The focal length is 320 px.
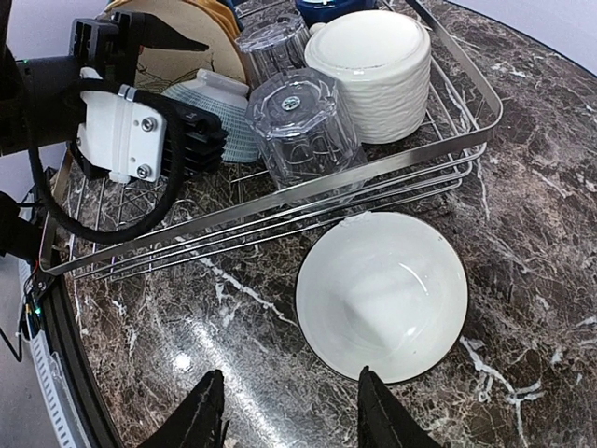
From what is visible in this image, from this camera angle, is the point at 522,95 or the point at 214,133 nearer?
the point at 214,133

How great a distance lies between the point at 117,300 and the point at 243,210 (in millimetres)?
249

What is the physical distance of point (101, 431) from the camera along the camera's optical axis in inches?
10.67

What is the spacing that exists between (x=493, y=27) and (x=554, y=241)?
30.9cm

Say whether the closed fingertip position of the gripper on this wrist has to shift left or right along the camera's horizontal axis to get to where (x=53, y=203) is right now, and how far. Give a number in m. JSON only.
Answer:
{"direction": "left", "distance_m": 0.121}

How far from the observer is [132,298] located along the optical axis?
32.8cm

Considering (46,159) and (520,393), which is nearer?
(520,393)

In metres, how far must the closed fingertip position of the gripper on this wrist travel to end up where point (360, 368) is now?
0.105

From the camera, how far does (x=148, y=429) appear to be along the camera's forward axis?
258 millimetres

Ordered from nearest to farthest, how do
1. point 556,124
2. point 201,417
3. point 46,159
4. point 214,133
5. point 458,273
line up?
point 201,417, point 214,133, point 458,273, point 556,124, point 46,159

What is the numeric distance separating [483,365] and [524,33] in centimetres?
44.4

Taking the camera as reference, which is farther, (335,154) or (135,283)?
(135,283)

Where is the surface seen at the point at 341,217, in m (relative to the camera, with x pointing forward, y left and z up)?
(0.283, -0.047, 0.007)

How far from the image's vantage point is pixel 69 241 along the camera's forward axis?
0.413 meters

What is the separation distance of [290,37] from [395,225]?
7.06 inches

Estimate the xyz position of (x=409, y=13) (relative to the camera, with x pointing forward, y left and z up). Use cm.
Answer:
(37.3, -17.3, 30.6)

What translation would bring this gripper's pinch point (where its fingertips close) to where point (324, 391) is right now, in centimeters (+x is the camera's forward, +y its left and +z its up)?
(13.6, -2.7, -8.0)

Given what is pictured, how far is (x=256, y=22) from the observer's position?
0.269 meters

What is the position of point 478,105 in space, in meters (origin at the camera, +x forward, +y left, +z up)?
(0.283, -0.201, 0.126)

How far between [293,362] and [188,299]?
124 mm

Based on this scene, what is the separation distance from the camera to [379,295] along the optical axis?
8.94 inches

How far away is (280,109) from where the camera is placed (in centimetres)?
20.8

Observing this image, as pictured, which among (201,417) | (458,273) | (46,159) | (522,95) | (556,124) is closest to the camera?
(201,417)

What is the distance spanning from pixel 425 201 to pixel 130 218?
13.61 inches

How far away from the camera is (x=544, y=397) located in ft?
0.549

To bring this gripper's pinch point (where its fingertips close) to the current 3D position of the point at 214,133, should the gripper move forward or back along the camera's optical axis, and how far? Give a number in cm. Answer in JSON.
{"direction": "forward", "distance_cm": 5.1}

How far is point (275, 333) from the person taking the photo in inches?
10.32
